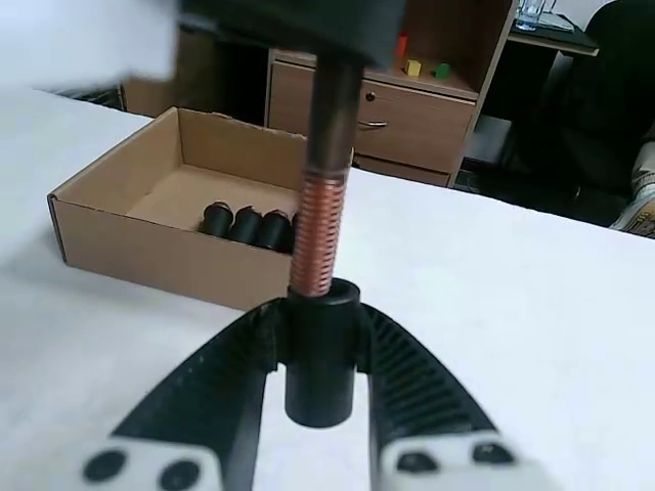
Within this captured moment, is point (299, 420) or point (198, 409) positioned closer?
point (198, 409)

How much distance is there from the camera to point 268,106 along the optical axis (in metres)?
1.05

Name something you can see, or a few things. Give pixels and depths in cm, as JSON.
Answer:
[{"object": "cardboard box", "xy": [102, 240], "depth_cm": 26.0}, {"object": "black sleeve", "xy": [322, 359], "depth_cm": 12.0}]

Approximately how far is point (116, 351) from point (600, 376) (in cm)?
26.5

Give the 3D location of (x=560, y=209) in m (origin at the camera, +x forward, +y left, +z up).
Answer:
(1.337, -0.682, 0.084)

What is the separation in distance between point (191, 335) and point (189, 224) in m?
0.10

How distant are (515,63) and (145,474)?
5.020 ft

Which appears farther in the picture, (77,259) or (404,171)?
(404,171)

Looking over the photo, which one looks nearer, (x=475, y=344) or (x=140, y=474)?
(x=140, y=474)

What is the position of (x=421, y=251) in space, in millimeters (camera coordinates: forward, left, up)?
(338, -72, -9)

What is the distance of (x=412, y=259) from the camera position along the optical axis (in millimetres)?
329

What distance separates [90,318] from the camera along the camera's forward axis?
0.25 m

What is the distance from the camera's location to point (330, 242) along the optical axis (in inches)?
4.45

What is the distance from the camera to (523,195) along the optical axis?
1528 mm

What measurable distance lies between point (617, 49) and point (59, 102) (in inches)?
55.83

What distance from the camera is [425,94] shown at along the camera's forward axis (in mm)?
960

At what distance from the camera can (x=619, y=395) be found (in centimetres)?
25.6

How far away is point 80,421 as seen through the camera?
204 millimetres
